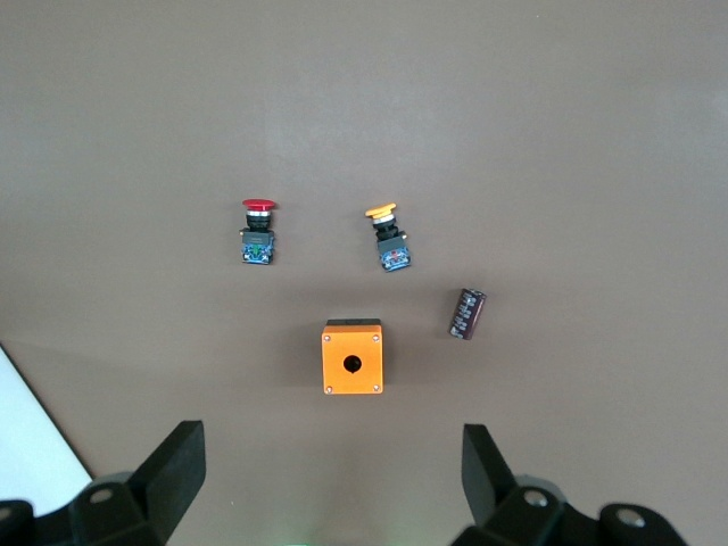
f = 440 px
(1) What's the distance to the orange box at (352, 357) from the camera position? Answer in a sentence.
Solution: The range from the camera to the orange box at (352, 357) is 0.549 metres.
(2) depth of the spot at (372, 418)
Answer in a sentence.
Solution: Measured from the camera, the spot at (372, 418) is 0.609 metres away.
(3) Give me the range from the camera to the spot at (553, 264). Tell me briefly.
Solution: The depth at the spot at (553, 264) is 0.568 metres.
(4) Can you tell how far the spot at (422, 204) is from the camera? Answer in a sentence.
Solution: The distance from the camera to the spot at (422, 204) comes out to 0.556 metres.
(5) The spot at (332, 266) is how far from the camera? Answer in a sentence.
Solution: Seen from the camera, the spot at (332, 266) lies at a depth of 0.571 metres.
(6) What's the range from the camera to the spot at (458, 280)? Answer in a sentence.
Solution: The distance from the camera to the spot at (458, 280) is 0.573 metres.
